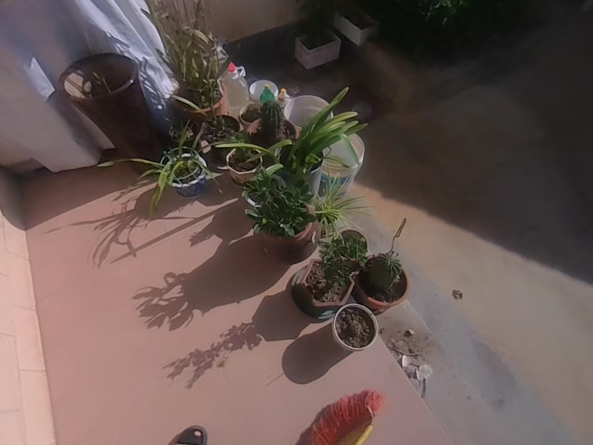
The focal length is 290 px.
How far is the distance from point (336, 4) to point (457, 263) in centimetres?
207.4

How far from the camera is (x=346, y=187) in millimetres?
1806

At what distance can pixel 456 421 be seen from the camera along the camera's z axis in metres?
1.210

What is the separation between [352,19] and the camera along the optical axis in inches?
90.49

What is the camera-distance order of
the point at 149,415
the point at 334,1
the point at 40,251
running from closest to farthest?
the point at 149,415, the point at 40,251, the point at 334,1

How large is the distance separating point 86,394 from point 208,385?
1.485 feet

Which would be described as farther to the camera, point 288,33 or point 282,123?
point 288,33

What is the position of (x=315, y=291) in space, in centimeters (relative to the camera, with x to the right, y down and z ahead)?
(7.5, 27.1, 114.7)

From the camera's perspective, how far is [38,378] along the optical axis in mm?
1073

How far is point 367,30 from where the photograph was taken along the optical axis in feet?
7.622

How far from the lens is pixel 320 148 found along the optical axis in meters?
1.452

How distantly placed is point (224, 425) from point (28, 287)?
1.012 metres

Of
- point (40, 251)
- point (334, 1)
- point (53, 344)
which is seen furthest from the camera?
point (334, 1)

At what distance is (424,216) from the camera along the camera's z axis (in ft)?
6.314

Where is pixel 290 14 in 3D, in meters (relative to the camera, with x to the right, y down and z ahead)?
(-0.046, -1.599, 2.253)

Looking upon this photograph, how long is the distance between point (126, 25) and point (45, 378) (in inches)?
59.15

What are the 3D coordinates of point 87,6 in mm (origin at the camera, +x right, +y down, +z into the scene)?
(-815, -842, 1142)

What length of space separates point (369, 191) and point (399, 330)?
92.8 centimetres

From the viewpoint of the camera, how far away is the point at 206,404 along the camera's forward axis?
1.086m

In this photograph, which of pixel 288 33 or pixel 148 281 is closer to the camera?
pixel 148 281

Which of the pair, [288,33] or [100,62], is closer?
[100,62]

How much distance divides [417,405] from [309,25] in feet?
8.481

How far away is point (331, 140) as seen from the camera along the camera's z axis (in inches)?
56.61
